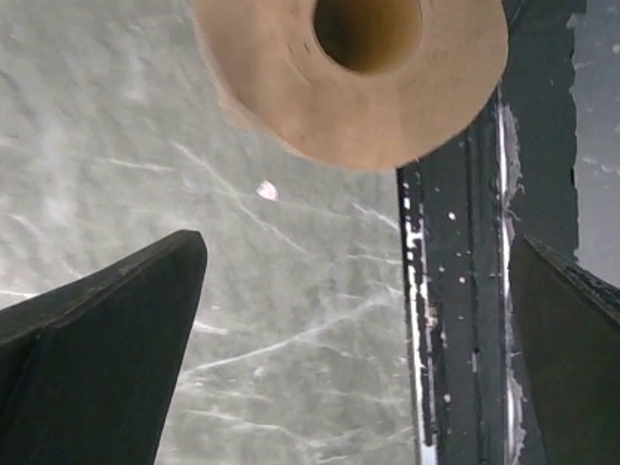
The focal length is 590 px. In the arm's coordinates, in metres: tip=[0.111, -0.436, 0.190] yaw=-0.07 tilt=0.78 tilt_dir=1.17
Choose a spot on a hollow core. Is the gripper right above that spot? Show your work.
Hollow core: pixel (368, 21)
Spot straight below the gripper: (289, 169)
Error right in the picture ≈ 0.022 m
Error up in the picture ≈ 0.069 m
Picture right, in the arm's axes = (cos(yaw), sin(yaw)) = (cos(-0.07), sin(-0.07)) = (0.998, -0.070)
Picture up, in the arm's axes = (-sin(yaw), cos(yaw)) = (0.070, 0.998)
Move = error right × picture right + error up × picture up = 0.022 × (0.998, -0.070) + 0.069 × (0.070, 0.998) = (0.027, 0.067) m
Goal = tip + move = (0.111, -0.436) + (0.027, 0.067) = (0.138, -0.369) m
Distance to move = √(0.027² + 0.067²) = 0.072 m
Lined up (within 0.02 m)? 0.072 ≥ 0.02, so no
